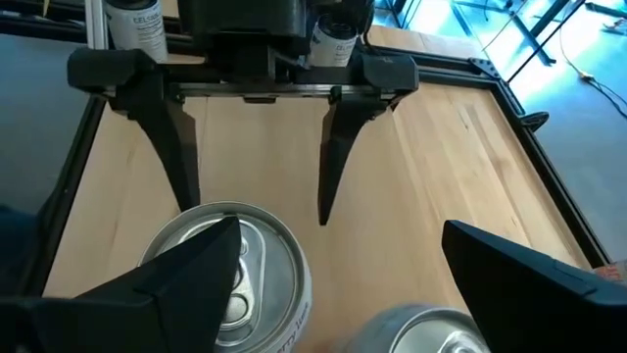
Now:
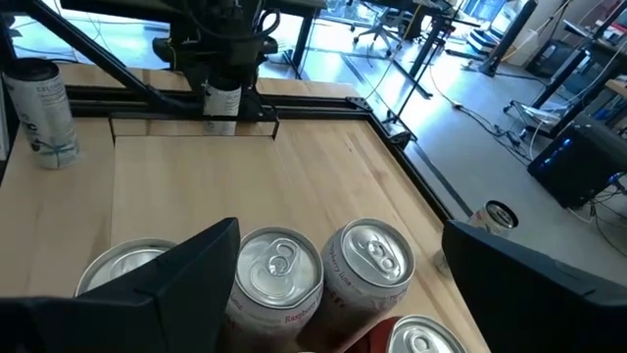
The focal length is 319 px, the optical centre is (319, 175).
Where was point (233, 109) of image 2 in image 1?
[343, 62]
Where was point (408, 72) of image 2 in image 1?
[529, 29]
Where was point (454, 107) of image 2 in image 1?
[581, 79]
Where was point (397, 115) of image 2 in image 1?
[506, 81]
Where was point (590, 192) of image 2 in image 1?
out of view
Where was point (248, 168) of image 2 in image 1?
[358, 145]
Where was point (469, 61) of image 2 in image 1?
[617, 20]
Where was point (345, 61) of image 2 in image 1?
[453, 10]
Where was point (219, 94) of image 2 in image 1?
[330, 43]
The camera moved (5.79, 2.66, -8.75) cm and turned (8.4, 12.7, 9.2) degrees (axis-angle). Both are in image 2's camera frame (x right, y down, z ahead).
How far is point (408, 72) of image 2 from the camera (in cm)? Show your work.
Match in image 1: (529, 29)
Lens distortion: small
With the camera's turn undone = (529, 29) rotated by (-8.4, -12.7, -9.2) degrees = (413, 72)
Parallax in x = 413 - 408 = 5 px, too small to triangulate
Depth by eye ≈ 352.7 cm
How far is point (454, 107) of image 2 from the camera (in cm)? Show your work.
Match in image 1: (581, 79)
Lens distortion: small
With the camera's turn undone = (581, 79) rotated by (-8.4, -12.7, -9.2) degrees = (461, 108)
Parallax in x = 461 - 454 = 7 px, too small to triangulate
Depth by eye ≈ 330.1 cm
